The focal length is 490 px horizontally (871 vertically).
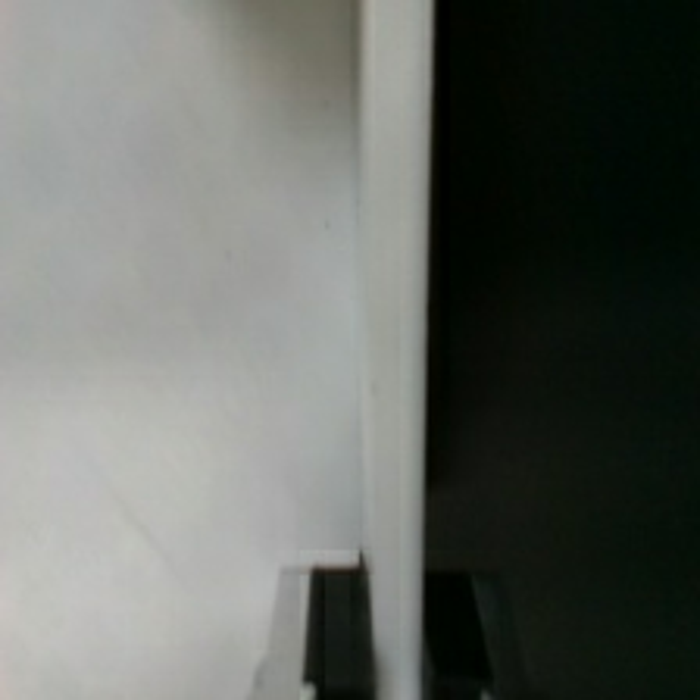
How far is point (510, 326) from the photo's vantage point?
0.457 ft

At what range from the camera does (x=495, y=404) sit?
0.143m
